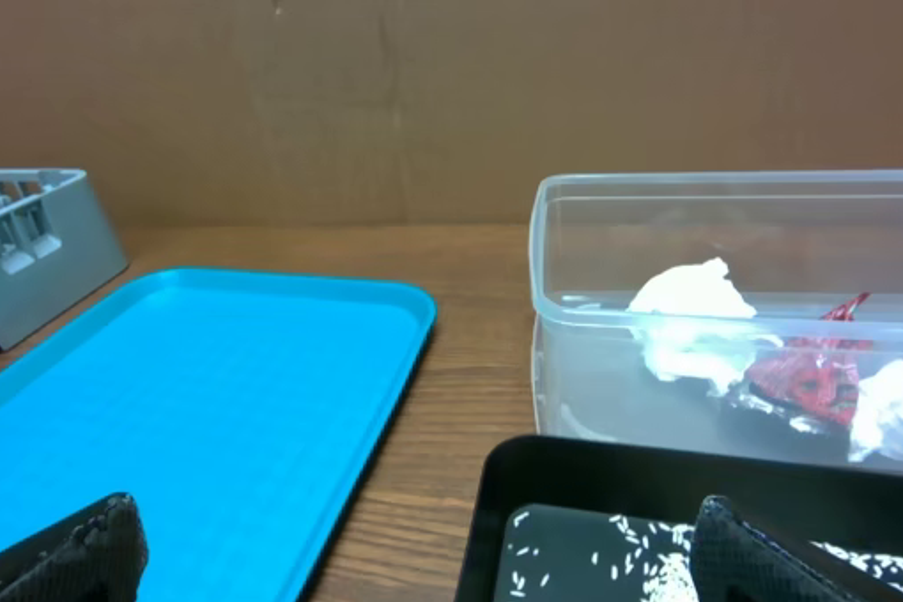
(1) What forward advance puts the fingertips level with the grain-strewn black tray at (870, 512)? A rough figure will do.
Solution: The grain-strewn black tray at (870, 512): 13 centimeters.
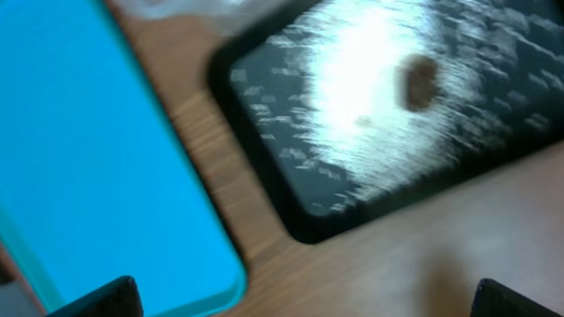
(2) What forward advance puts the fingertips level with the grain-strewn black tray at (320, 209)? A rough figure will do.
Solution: The grain-strewn black tray at (320, 209): 22 centimeters.
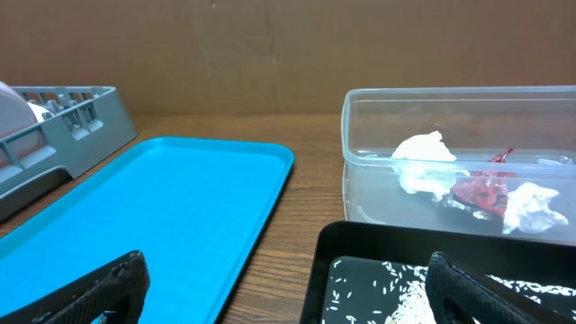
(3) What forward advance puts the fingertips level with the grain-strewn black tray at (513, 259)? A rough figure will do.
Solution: The grain-strewn black tray at (513, 259): 13 centimeters.
